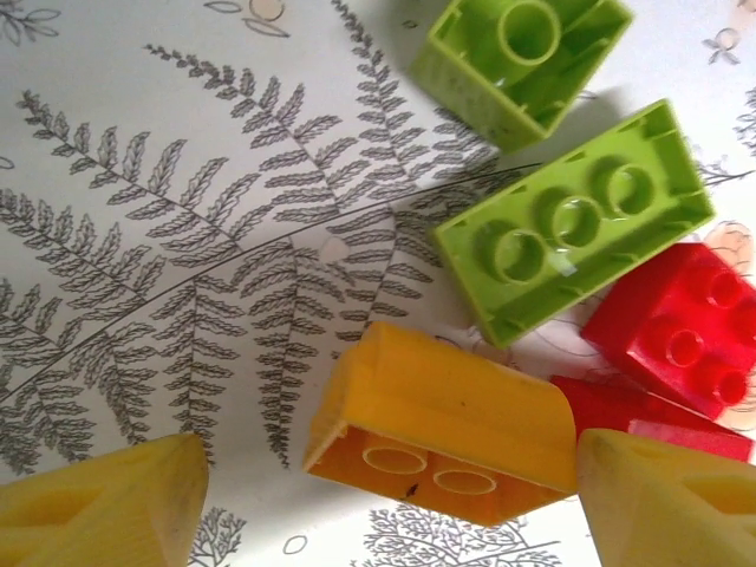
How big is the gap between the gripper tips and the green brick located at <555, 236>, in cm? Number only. 6.1
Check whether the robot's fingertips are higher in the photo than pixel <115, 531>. yes
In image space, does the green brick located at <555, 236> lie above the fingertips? yes
